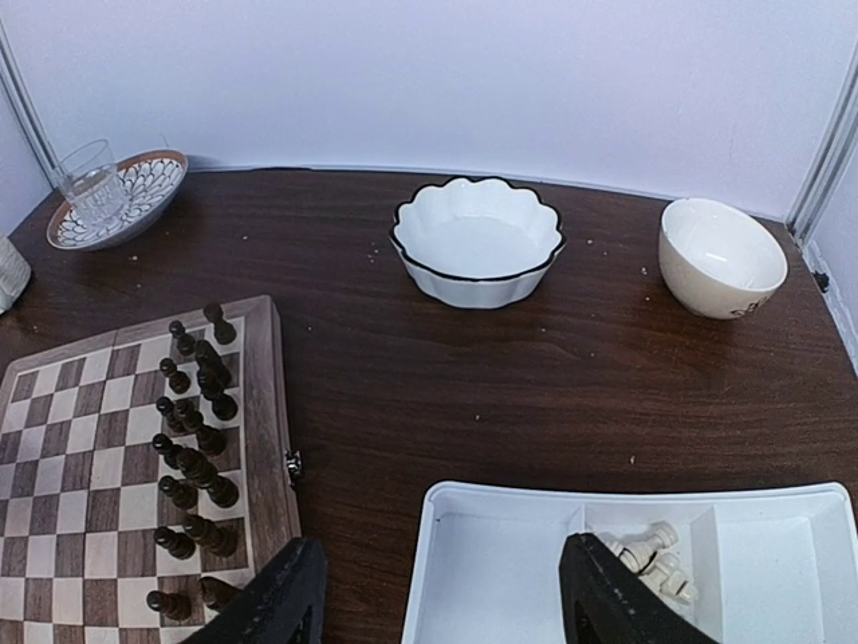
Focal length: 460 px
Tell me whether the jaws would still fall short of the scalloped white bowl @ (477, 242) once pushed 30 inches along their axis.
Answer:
no
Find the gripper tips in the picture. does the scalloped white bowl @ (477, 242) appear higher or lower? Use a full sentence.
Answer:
In the picture, the scalloped white bowl @ (477, 242) appears higher than the gripper tips.
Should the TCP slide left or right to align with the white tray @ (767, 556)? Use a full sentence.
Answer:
In the photo, the white tray @ (767, 556) is found to the right of the gripper.
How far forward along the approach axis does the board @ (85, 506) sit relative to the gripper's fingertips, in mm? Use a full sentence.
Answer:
Looking down the gripper's axis, the fingertips are behind the board @ (85, 506) by 88 millimeters.
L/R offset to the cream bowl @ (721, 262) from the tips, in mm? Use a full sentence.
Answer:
The lateral offset of the cream bowl @ (721, 262) from the gripper fingertips is 258 millimeters to the right.
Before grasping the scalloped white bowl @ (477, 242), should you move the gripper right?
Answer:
yes
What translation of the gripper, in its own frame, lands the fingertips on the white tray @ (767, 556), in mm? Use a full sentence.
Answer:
The gripper should go 208 millimeters to the right, 134 millimeters down and 68 millimeters forward.
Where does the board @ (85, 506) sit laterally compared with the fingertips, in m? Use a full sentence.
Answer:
Measured sideways from the fingers, the position of the board @ (85, 506) is 0.231 meters to the left.
